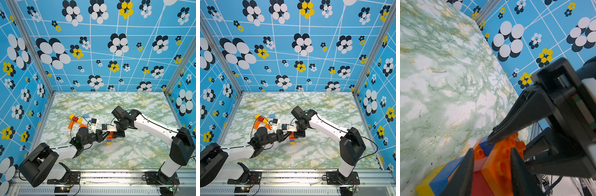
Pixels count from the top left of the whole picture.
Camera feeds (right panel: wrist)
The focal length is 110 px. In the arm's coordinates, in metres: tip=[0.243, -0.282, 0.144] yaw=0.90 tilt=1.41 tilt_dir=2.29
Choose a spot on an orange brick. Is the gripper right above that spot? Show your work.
Orange brick: at (501, 168)
Where the gripper would land: (445, 171)
Gap right in the image ~ 0.009 m
Gap up in the image ~ -0.010 m (as if seen from straight overhead; perspective puts the point's pixel above the landing spot)
Image right, in the arm's axes = (cos(yaw), sin(yaw)) = (cos(0.90), sin(0.90)) = (0.622, 0.783)
Image up, in the arm's axes = (-sin(yaw), cos(yaw)) = (-0.783, 0.622)
Move = gap right * image right + gap up * image up = 0.009 * (0.622, 0.783) + (-0.010) * (-0.783, 0.622) = (0.013, 0.001) m
New position = tip + move = (0.243, -0.282) + (0.013, 0.001) = (0.256, -0.281) m
Length of the move = sqrt(0.013**2 + 0.001**2) = 0.013 m
Lined up (within 0.02 m)? 0.013 < 0.02, so yes
